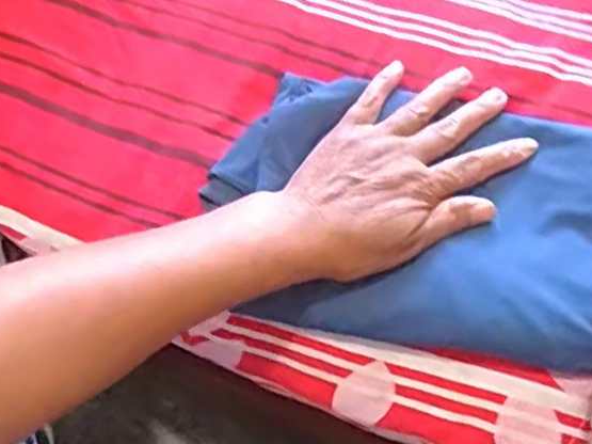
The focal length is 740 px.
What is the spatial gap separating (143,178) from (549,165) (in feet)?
0.86

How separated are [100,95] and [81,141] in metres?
0.04

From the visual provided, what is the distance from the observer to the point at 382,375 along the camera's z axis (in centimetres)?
45.6

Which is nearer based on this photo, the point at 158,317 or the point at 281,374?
the point at 158,317

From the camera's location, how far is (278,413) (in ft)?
2.93

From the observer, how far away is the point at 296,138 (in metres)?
0.47

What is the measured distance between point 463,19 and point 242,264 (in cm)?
26.2

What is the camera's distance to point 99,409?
867mm

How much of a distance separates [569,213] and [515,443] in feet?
0.46

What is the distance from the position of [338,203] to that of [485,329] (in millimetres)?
115

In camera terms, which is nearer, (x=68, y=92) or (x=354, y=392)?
(x=354, y=392)

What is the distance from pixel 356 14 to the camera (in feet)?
1.72

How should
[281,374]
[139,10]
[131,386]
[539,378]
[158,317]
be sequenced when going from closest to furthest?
[158,317], [539,378], [281,374], [139,10], [131,386]

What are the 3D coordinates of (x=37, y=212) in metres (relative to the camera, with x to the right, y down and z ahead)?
(-0.174, -0.006, 0.500)

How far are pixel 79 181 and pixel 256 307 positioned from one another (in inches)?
6.02

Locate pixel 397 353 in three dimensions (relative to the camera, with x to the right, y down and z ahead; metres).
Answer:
(0.062, 0.081, 0.453)

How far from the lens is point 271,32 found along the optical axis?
52.0cm

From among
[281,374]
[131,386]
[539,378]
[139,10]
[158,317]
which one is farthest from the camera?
[131,386]

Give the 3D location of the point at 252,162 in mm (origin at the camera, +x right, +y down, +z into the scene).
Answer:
(-28, -38, 471)

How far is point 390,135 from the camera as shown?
1.516 ft

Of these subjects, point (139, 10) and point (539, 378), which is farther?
point (139, 10)

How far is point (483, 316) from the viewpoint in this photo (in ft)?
1.44

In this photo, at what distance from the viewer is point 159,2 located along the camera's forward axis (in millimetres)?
536
